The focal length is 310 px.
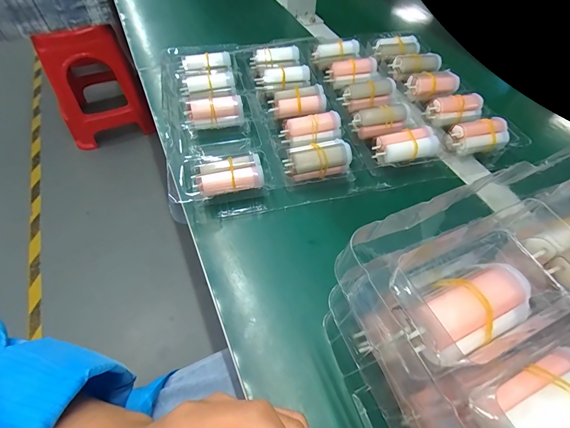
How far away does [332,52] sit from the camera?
44.2cm

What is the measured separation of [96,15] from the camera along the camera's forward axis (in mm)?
776

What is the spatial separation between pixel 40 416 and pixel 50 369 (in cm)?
3.2

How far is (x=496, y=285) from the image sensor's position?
160 millimetres

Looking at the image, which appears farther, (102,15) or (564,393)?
(102,15)

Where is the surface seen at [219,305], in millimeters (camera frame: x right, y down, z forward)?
(-54, 76, 255)

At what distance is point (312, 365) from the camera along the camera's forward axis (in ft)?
0.759

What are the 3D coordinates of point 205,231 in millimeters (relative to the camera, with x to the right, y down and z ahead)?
(-75, 17, 292)

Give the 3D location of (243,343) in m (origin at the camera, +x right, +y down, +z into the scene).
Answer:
(-0.033, 0.101, 0.239)

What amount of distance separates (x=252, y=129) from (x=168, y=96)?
107 millimetres

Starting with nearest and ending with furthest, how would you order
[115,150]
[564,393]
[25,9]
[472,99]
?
[564,393]
[472,99]
[25,9]
[115,150]

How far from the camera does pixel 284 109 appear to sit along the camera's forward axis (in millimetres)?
367

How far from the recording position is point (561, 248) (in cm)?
18.2

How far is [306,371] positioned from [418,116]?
333mm

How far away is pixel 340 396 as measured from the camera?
218 mm

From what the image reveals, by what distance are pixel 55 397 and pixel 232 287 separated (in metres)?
0.132

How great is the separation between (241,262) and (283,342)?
0.078 metres

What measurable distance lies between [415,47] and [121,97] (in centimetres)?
103.1

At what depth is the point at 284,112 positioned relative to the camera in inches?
14.53

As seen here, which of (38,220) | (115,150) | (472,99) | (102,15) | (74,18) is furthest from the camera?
(115,150)

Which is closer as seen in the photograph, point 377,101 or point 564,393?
point 564,393

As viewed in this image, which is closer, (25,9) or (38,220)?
(25,9)

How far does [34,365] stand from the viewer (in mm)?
205
